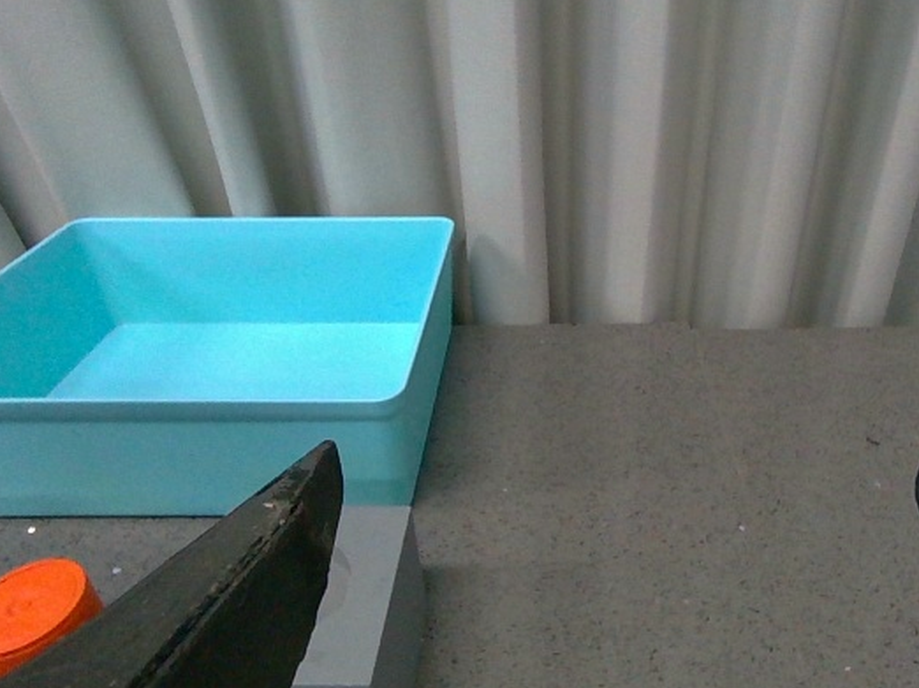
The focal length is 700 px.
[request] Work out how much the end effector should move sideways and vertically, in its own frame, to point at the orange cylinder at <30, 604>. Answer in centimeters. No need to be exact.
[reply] 23 cm left and 19 cm down
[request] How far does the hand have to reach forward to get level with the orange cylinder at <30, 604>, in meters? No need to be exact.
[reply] 0.11 m
